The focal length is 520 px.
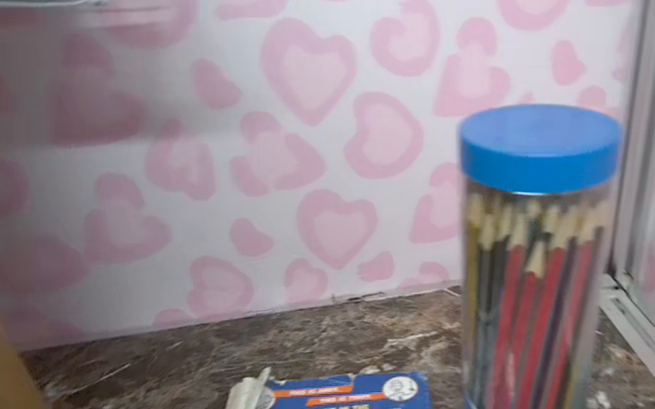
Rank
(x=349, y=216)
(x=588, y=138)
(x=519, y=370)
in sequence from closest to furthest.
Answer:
(x=588, y=138), (x=519, y=370), (x=349, y=216)

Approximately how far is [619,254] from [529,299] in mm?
373

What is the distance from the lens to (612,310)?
1.424ft

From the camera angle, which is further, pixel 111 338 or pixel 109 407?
pixel 111 338

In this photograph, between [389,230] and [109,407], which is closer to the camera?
[109,407]

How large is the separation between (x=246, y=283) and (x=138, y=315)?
3.94 inches

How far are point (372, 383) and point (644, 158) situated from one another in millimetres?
336

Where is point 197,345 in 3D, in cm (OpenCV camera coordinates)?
(-10.3, 11.3, 47.1)

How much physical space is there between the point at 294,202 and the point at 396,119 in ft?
0.38

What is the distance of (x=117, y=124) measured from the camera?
0.49m

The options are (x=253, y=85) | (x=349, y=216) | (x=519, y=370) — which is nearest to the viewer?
(x=519, y=370)

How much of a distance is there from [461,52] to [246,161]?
8.05 inches

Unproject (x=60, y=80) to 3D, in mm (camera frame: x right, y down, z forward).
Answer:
(-188, -81, 477)

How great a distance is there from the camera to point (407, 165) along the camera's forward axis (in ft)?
1.61

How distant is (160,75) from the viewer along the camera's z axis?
18.62 inches

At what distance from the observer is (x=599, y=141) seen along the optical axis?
0.598 ft

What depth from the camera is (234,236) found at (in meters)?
0.52

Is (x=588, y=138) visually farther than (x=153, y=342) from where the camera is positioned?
No

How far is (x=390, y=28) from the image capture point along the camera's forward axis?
0.46 meters

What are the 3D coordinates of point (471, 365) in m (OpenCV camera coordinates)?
(0.070, 0.074, 0.242)

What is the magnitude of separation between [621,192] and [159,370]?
1.462ft

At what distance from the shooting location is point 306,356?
430mm

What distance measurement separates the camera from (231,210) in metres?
0.51
